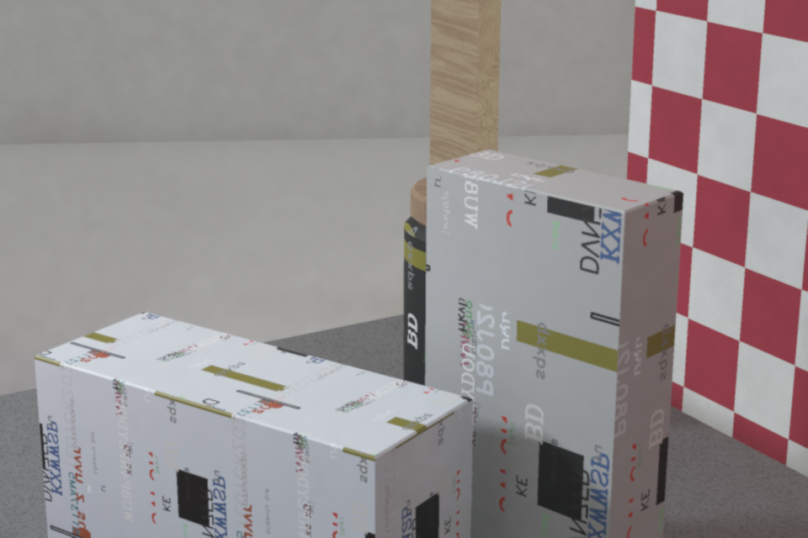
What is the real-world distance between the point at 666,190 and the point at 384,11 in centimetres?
355.4

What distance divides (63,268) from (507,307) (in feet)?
8.588

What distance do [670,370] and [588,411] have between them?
3.8 cm

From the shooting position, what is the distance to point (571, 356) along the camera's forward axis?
22.80 inches

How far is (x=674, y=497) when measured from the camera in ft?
2.339

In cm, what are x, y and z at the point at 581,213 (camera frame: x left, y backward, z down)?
(-6.3, -56.1, -2.0)

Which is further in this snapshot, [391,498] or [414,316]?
[414,316]

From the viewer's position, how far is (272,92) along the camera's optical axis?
4.109 metres

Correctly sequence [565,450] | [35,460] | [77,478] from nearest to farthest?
[565,450]
[77,478]
[35,460]

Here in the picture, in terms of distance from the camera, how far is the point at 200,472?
0.594m

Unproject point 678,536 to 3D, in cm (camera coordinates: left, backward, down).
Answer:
(-11.9, -67.7, 11.6)

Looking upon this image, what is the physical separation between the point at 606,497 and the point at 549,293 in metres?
0.079

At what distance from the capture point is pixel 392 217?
136.39 inches

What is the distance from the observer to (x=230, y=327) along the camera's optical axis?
2.798 m

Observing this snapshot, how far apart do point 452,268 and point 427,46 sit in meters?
3.543

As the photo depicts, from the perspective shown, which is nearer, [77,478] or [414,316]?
[77,478]

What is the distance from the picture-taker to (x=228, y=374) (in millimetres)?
613

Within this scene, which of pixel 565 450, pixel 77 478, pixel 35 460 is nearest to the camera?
pixel 565 450

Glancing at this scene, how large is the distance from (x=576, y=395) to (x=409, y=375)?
21.5 cm

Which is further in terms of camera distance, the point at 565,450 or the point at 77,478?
the point at 77,478

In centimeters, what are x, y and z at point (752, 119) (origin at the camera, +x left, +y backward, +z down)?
(-20.3, -91.2, -8.7)

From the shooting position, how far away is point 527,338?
23.31 inches

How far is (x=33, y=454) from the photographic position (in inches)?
29.69
